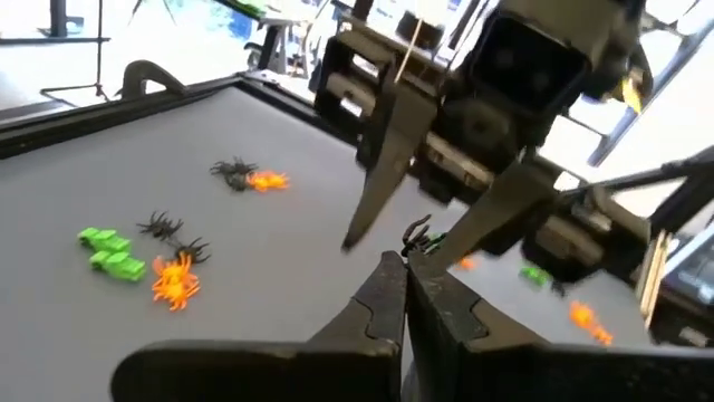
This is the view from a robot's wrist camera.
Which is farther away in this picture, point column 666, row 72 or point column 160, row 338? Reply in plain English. When point column 666, row 72 and point column 160, row 338 are compared by camera distance, the farther is point column 666, row 72.
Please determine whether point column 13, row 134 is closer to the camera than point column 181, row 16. Yes
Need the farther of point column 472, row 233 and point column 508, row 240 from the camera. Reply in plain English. Between point column 508, row 240 and point column 472, row 233, the one that lies farther from the camera is point column 508, row 240.
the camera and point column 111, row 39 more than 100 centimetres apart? Yes
